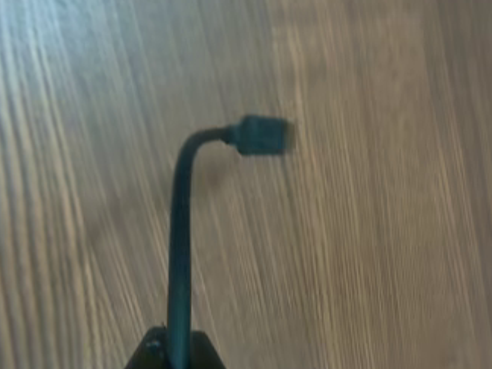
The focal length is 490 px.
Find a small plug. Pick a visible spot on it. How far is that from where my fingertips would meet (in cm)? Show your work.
Where the fingertips would meet: at (176, 355), depth: about 9.5 cm
Small plug: at (263, 132), depth: about 27.3 cm
Ahead = object depth - fingertip depth = 27.3 - 9.5 = 17.8 cm
Right of the fingertips: about 4.6 cm
Down from the fingertips: about -6.0 cm
Distance = sqrt(ahead^2 + right^2 + down^2) = sqrt(17.8^2 + 4.6^2 + (-6.0)^2) = 19.3 cm
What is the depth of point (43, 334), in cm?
25.0
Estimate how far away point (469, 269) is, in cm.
32.4
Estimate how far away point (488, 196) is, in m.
0.323
